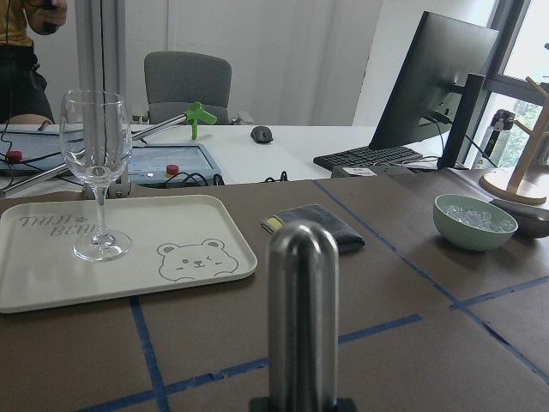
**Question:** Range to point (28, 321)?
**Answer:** Its depth is about 0.400 metres.

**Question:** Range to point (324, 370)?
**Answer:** Its depth is about 0.112 metres.

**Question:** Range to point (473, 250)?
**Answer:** Its depth is about 0.652 metres.

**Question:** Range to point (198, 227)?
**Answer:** Its depth is about 0.604 metres.

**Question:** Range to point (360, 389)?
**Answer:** Its depth is about 0.390 metres.

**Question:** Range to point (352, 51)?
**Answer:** Its depth is about 2.239 metres.

